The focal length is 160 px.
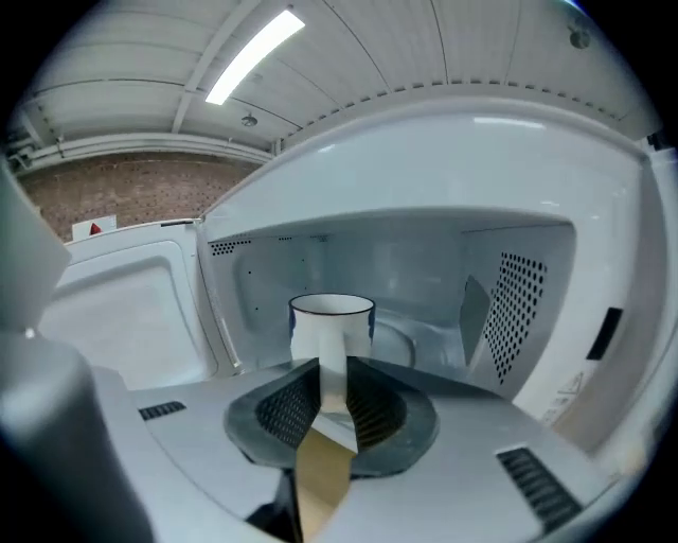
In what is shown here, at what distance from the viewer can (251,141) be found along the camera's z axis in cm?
228.1

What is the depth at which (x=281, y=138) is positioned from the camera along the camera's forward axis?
2401mm

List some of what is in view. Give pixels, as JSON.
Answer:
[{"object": "open white microwave", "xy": [509, 211]}, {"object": "white cup", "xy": [333, 317]}]

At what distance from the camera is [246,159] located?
2357 millimetres
